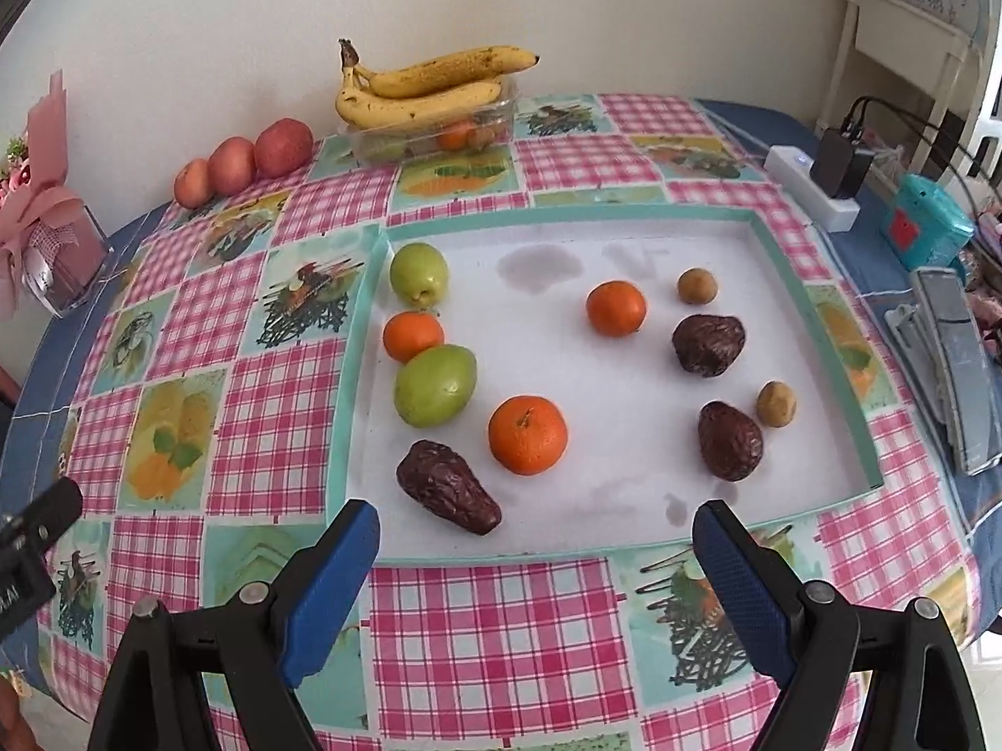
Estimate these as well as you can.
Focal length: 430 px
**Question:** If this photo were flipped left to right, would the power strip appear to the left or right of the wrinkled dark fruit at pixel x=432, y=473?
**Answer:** left

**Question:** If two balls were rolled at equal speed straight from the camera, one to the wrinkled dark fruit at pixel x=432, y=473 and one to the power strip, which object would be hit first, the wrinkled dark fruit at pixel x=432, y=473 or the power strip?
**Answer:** the wrinkled dark fruit

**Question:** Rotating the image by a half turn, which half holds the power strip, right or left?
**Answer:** left

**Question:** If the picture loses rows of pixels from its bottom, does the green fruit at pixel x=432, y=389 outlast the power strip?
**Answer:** no

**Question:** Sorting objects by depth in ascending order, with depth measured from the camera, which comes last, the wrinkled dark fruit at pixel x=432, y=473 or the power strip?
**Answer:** the power strip

